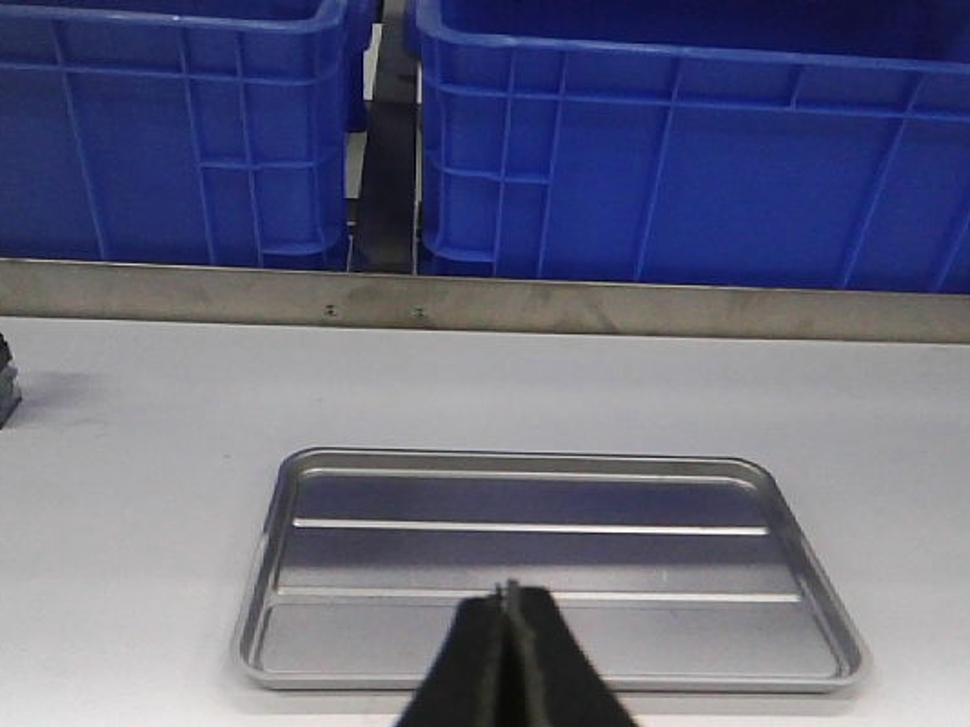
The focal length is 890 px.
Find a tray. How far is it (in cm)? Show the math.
Position in the image: (680, 567)
Edges: (255, 569), (822, 572)
Span in the image = sqrt((822 - 255)**2 + (572 - 569)**2) = 567 px
Physical span ~ 23.9 cm
Depth = focal length * physical span / span in the image = 890 * 23.9 / 567 = 37.5 cm
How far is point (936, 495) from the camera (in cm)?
45.5
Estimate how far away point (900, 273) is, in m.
0.59
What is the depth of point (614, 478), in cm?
44.4
